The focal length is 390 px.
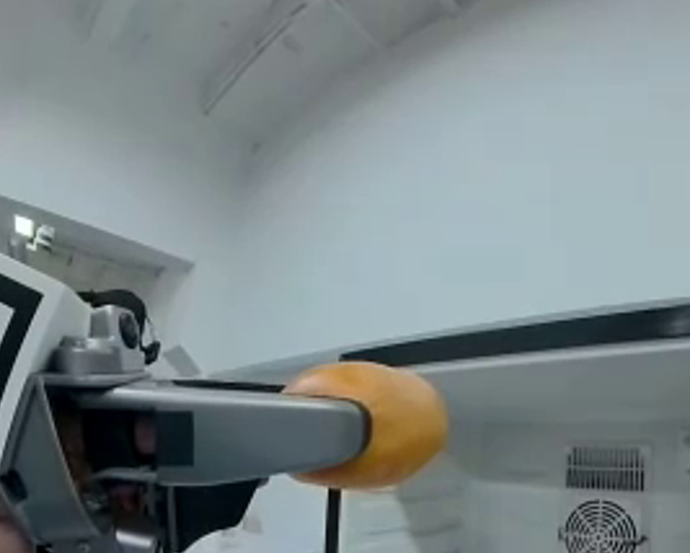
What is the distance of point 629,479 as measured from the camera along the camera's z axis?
0.294 m

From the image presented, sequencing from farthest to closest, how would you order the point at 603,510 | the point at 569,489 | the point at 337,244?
the point at 337,244 → the point at 569,489 → the point at 603,510

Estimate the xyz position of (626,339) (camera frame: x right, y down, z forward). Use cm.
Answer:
(16.6, 2.9, 19.3)

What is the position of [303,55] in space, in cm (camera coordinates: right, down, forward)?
(-28.5, -132.7, 240.8)

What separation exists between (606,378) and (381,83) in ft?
6.841

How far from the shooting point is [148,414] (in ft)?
0.427

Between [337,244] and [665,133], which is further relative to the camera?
[337,244]

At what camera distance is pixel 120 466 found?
5.21 inches

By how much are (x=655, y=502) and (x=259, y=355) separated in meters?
1.819

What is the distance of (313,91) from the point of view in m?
2.643

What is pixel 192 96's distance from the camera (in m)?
2.964

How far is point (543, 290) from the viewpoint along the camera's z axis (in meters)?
0.904

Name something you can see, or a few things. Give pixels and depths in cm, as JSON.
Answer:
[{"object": "orange", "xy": [412, 425], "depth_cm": 15.8}]

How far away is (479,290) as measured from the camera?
105.7cm

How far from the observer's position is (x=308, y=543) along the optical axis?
3.904 ft

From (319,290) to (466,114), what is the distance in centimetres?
88.8

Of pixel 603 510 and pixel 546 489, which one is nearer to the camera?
pixel 603 510

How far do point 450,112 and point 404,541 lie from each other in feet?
4.912
